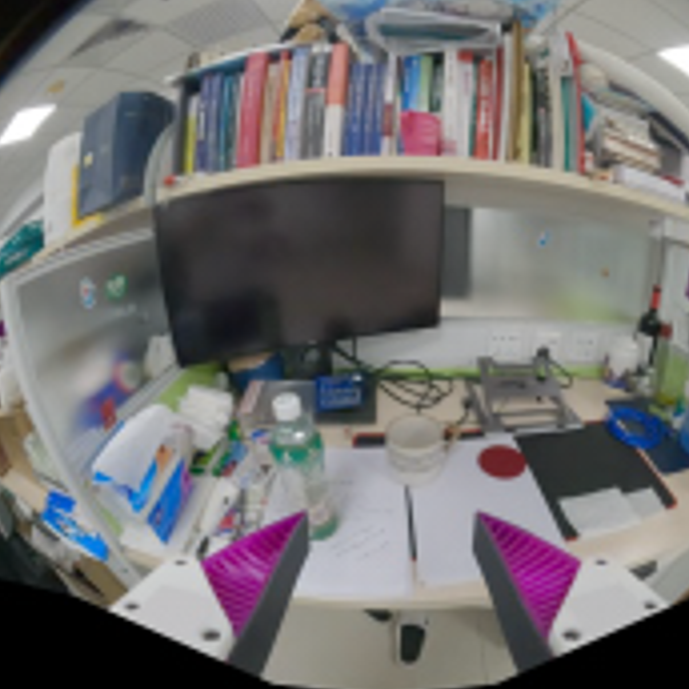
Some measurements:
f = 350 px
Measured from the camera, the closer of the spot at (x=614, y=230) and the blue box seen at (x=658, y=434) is the blue box seen at (x=658, y=434).
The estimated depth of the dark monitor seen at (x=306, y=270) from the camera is 64.7 cm.
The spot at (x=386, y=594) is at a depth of 34.1 cm.
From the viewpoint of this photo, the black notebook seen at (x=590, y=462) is 49.2 cm away.
